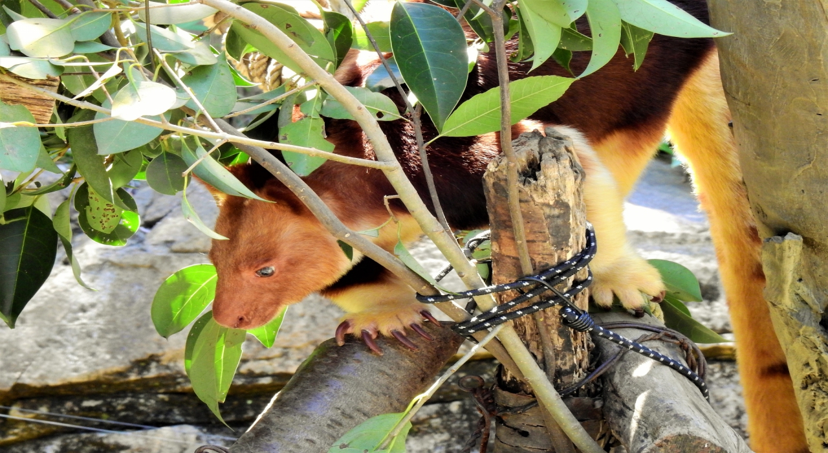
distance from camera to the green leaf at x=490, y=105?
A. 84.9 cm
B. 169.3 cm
A

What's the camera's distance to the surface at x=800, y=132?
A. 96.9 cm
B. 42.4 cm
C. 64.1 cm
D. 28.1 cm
A

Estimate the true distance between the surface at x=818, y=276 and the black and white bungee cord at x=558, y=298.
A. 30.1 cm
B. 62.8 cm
A

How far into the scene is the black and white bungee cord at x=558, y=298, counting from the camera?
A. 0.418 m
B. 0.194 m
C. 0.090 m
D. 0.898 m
D

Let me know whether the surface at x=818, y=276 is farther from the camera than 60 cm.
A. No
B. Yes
B

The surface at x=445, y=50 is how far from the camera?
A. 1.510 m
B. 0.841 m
B

